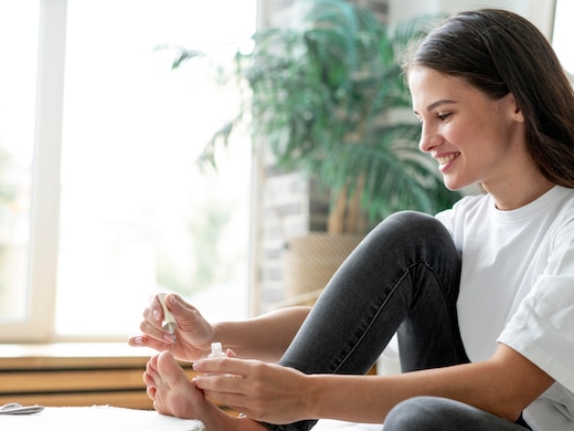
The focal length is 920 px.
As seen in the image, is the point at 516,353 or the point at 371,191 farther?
the point at 371,191

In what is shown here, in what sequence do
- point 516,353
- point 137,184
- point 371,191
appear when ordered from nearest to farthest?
1. point 516,353
2. point 371,191
3. point 137,184

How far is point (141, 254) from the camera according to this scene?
3426 millimetres

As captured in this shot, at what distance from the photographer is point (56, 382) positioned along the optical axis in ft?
9.51

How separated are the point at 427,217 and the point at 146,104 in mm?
2090

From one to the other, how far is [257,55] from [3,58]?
91cm

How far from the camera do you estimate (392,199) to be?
9.67 ft

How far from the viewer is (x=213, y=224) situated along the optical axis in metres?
3.51

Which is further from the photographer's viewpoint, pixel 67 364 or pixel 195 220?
pixel 195 220

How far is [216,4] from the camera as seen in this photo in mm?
3514

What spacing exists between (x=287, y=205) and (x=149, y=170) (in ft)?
1.72

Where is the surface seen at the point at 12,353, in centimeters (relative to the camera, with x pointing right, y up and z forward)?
(-86, -43, 290)

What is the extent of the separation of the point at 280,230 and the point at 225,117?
476 millimetres

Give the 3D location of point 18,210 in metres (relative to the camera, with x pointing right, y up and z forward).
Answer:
(-0.94, 0.02, 3.25)

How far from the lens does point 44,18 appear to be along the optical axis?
3.27 meters

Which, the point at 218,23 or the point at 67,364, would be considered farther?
the point at 218,23

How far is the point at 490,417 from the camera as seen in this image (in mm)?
1159

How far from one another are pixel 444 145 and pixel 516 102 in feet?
0.42

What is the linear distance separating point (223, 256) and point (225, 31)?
860 mm

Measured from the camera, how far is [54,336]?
3.29 metres

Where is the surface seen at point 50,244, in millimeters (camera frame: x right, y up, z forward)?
(-829, -102, 3251)

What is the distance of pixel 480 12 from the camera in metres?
1.48

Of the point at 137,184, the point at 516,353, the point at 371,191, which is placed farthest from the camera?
the point at 137,184
